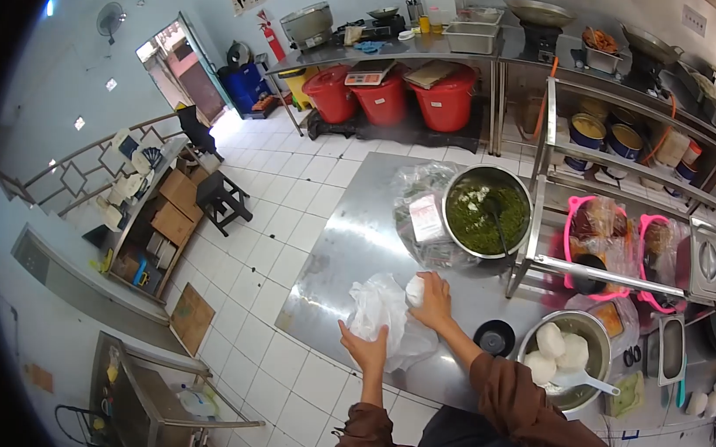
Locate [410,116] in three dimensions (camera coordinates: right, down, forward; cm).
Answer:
(40.4, -85.8, 199.3)

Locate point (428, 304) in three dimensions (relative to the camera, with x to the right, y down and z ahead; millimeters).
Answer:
(142, 170, 525)

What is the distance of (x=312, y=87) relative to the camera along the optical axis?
223.0cm

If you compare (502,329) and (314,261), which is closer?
(502,329)

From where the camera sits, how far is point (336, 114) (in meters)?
2.341

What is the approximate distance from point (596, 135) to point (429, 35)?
1458 millimetres

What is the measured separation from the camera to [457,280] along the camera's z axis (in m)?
0.639

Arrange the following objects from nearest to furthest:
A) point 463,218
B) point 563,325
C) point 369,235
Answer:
point 563,325, point 463,218, point 369,235

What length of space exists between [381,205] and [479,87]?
6.763ft

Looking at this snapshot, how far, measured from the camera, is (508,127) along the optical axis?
1912 mm

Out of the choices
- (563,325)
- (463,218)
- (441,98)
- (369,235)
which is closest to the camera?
(563,325)

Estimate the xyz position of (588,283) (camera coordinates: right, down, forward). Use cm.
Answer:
(46.2, 13.0, 38.5)

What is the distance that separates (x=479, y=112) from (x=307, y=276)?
2019 millimetres

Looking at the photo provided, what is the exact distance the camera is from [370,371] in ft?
1.458

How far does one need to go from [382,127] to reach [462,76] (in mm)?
827

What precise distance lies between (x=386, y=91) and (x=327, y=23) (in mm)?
974

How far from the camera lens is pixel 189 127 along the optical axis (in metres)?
2.566

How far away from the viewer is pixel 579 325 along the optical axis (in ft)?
1.402

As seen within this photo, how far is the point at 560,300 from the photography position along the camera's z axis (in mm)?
517

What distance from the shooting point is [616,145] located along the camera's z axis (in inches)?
45.89

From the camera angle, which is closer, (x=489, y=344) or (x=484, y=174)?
(x=489, y=344)

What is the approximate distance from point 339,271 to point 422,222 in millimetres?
266
